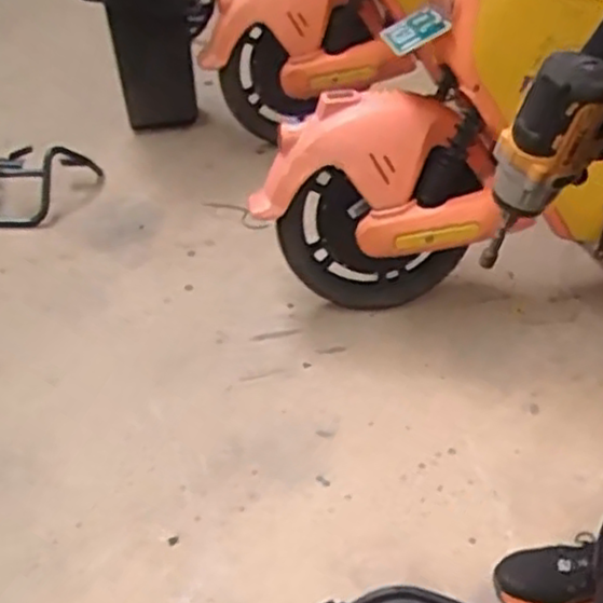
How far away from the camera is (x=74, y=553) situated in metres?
1.12

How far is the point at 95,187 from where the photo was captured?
74.20 inches

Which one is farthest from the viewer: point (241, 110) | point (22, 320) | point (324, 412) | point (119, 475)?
point (241, 110)

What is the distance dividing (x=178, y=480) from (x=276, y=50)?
1047 mm

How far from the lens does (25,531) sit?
3.761 ft

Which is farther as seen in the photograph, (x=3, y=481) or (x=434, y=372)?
(x=434, y=372)

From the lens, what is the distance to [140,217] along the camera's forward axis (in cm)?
181.3

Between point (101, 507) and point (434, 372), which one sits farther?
point (434, 372)

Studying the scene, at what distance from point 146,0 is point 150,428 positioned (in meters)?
1.01

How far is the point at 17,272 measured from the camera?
5.390ft

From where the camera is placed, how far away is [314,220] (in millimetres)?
1473

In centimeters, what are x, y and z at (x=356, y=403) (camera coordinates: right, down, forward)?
(10.1, 19.1, 138.4)

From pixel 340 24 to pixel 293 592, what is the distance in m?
1.28

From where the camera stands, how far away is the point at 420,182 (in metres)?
1.36

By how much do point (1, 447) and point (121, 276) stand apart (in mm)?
472

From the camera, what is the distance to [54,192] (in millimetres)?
1824

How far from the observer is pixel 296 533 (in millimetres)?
1164

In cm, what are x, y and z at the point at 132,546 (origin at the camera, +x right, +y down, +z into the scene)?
(-26.3, 37.9, 112.7)

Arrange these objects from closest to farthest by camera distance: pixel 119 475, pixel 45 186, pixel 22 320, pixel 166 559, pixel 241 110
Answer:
pixel 166 559 < pixel 119 475 < pixel 22 320 < pixel 45 186 < pixel 241 110

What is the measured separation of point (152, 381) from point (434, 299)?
2.155 ft

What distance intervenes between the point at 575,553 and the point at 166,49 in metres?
1.47

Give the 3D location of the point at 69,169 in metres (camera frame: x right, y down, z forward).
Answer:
(-0.540, -0.298, 1.817)
